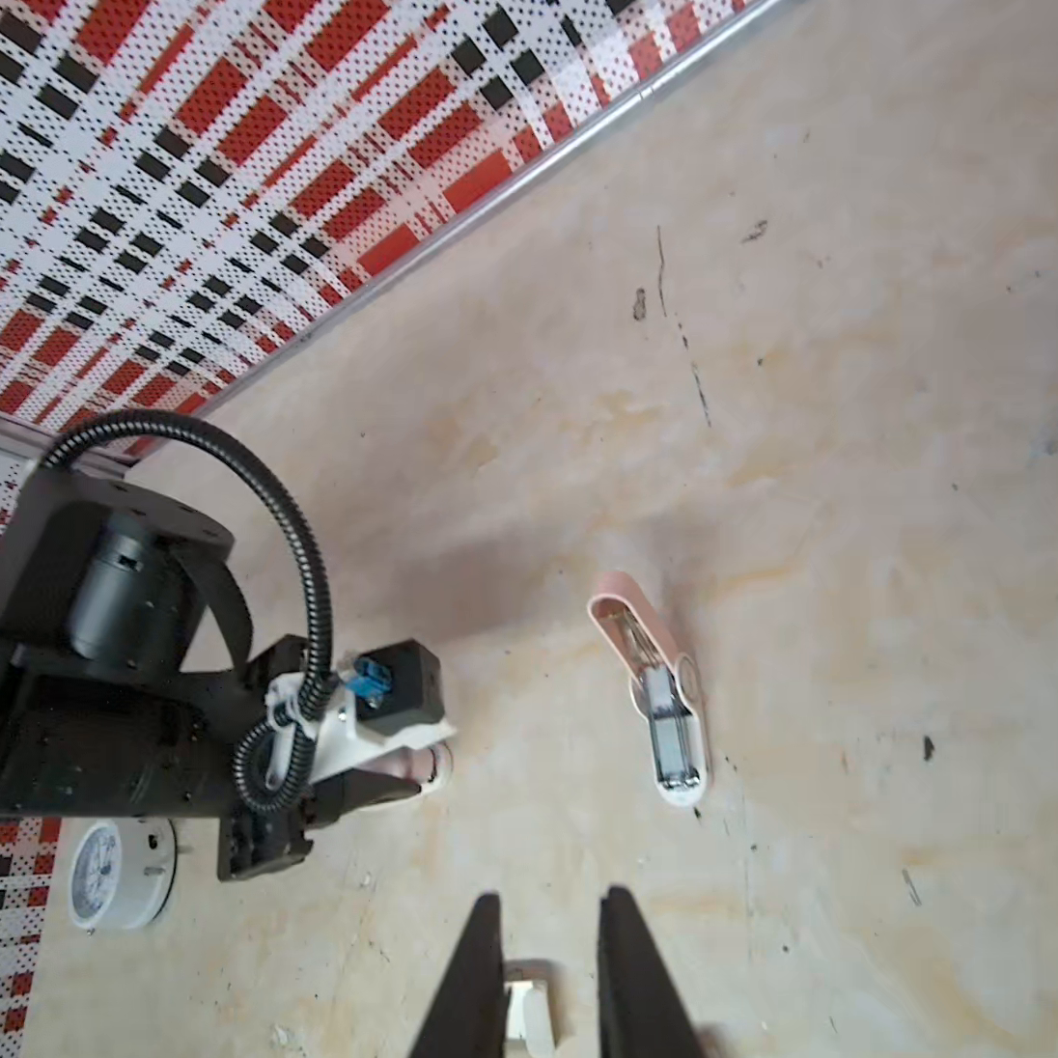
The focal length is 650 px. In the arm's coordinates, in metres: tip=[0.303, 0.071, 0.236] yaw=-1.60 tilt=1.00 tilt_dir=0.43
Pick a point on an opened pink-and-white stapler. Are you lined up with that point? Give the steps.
Opened pink-and-white stapler: at (658, 692)
Going straight down, the gripper lands at: (536, 937)
Offset right in the picture ~ -0.070 m (as if seen from straight overhead; perspective puts the point's pixel right of the landing spot)
Offset up in the picture ~ 0.077 m
Picture right, in the arm's axes = (cos(yaw), sin(yaw)) = (cos(-1.60), sin(-1.60)) = (-0.029, -1.000)
Picture up, in the arm's axes = (-sin(yaw), cos(yaw)) = (1.000, -0.029)
Move = offset right * picture right + offset up * picture up = -0.070 * (-0.029, -1.000) + 0.077 * (1.000, -0.029) = (0.079, 0.068) m
Target = tip + move = (0.303, 0.071) + (0.079, 0.068) = (0.382, 0.139) m
Distance to move = sqrt(0.079**2 + 0.068**2) = 0.104 m
Lined up (within 0.02 m)? 0.104 >= 0.02, so no
